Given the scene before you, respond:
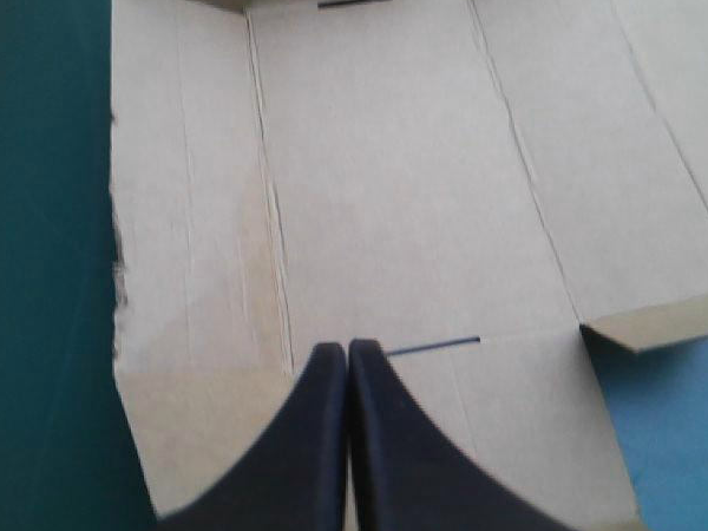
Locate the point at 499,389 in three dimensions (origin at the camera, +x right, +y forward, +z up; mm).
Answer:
(86, 352, -73)

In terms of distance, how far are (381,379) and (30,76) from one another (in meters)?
0.42

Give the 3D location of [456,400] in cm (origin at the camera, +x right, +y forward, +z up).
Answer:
(5.9, 34.9, -7.9)

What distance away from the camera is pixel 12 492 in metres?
0.32

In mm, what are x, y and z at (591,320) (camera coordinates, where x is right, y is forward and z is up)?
(145, 365, -33)

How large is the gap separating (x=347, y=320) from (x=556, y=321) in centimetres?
12.8

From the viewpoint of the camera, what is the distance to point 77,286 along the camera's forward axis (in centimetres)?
36.0

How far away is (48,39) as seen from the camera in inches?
16.73

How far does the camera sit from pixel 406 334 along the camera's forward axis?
36.0cm

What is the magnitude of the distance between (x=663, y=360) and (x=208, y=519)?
1.155ft

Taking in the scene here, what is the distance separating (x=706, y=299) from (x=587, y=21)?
22.8cm

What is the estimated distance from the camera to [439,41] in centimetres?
43.8

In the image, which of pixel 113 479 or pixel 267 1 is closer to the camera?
pixel 113 479

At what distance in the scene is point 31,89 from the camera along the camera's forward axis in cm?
40.9

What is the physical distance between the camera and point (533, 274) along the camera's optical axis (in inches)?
14.76

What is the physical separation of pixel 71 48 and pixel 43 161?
9.6 centimetres

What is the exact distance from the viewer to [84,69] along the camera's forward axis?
1.367 feet

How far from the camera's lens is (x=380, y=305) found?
36.6cm

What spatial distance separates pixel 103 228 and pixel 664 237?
36.2 centimetres
